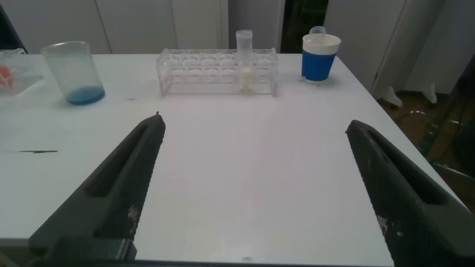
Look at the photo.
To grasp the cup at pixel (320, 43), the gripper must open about 6.7cm.
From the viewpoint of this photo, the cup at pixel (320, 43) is 50.1cm away.
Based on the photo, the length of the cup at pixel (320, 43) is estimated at 10.6cm.
